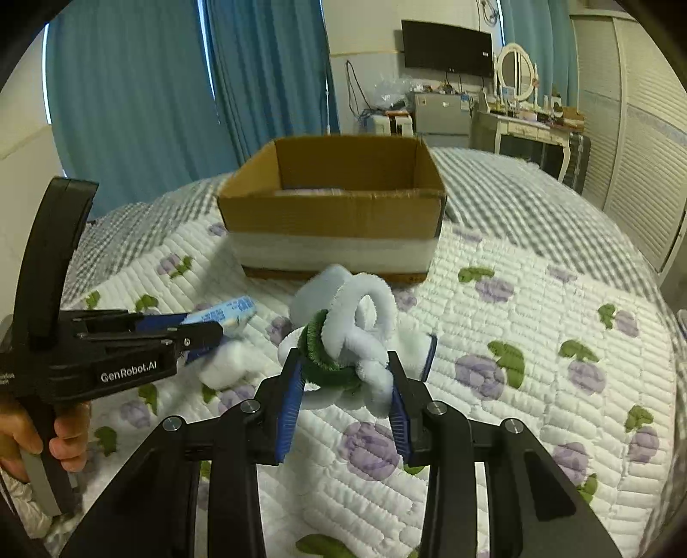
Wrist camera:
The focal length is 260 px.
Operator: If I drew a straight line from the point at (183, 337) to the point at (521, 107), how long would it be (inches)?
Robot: 94.2
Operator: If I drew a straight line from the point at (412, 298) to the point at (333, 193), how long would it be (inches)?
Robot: 5.2
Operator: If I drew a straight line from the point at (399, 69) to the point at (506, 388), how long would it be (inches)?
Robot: 84.9
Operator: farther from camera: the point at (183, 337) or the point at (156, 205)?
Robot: point at (156, 205)
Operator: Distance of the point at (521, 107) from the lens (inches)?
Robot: 52.6
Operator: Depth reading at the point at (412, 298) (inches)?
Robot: 10.5
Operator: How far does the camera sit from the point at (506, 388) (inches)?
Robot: 6.9
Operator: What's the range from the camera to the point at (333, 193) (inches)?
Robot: 8.3
